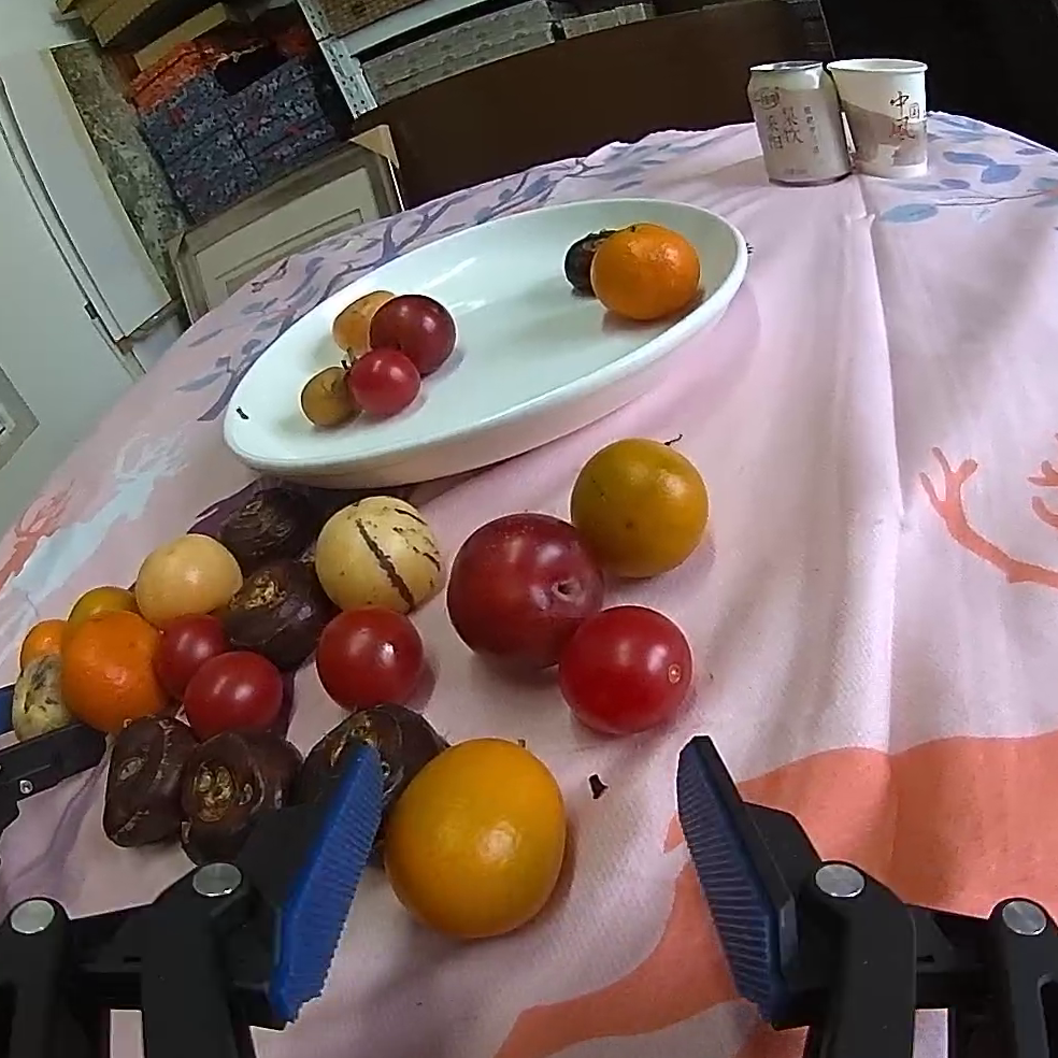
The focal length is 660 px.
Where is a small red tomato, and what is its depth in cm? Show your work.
Pixel: (626, 669)
Edges: (565, 700), (686, 640)
Span in pixels = sqrt((686 - 565)^2 + (700 - 640)^2) = 135 px
Actual span: about 3.0 cm
Distance from the camera = focal length * actual span / span in pixels = 660 * 3.0 / 135 = 14.7 cm
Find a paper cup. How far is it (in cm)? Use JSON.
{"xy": [883, 96], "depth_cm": 30.2}
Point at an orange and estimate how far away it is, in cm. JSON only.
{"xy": [476, 829], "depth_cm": 11.6}
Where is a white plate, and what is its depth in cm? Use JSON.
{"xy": [542, 363], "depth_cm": 28.0}
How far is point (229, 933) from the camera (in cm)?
6.8
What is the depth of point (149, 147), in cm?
123.1
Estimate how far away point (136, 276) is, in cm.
129.9
